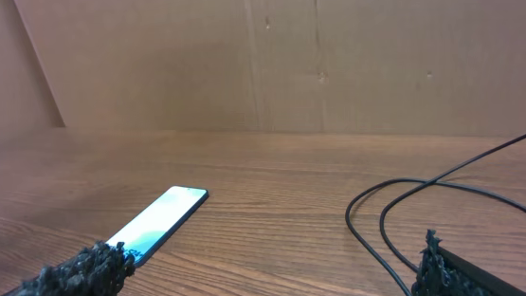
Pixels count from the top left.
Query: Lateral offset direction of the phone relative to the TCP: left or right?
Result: left
